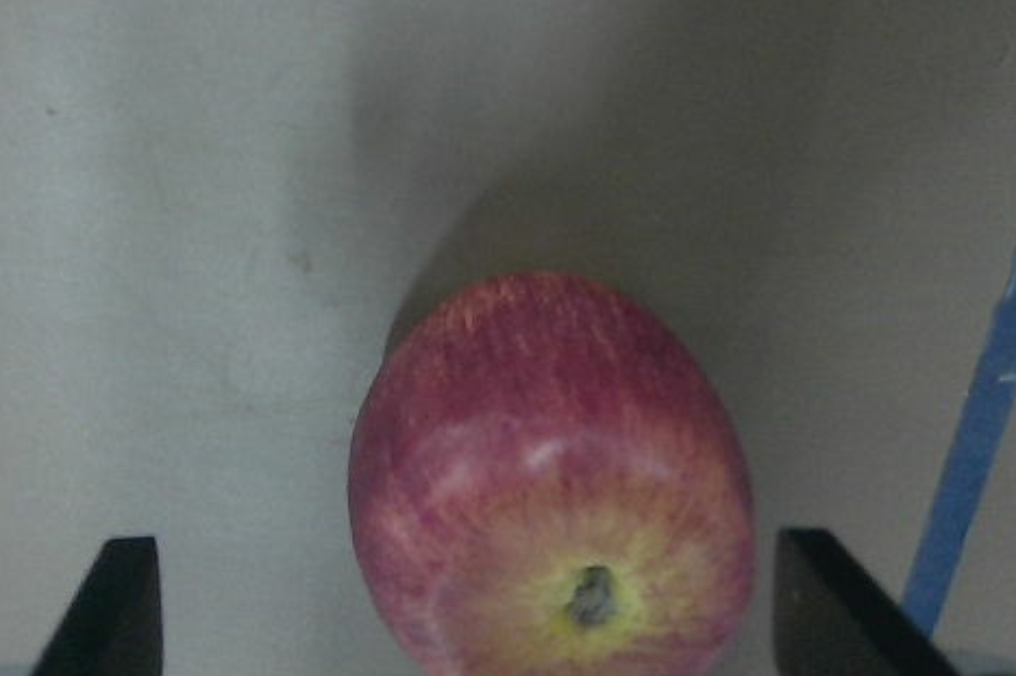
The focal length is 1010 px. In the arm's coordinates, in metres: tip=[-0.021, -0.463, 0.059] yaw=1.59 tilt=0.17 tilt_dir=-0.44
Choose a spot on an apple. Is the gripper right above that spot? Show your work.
Apple: at (553, 505)
Spot straight below the gripper: (460, 535)
Gap right in the image ≈ 0.015 m
Gap up in the image ≈ 0.007 m
Image right, in the arm's axes = (cos(yaw), sin(yaw)) = (cos(1.59), sin(1.59)) = (-0.019, 1.000)
Image up, in the arm's axes = (-sin(yaw), cos(yaw)) = (-1.000, -0.019)
Move = gap right · image right + gap up · image up = 0.015 · (-0.019, 1.000) + 0.007 · (-1.000, -0.019) = (-0.007, 0.015) m
Goal = tip + move = (-0.021, -0.463) + (-0.007, 0.015) = (-0.028, -0.448) m
Distance to move = √((-0.007)² + 0.015²) = 0.017 m
Lined up (within 0.02 m)? 0.017 < 0.02, so yes
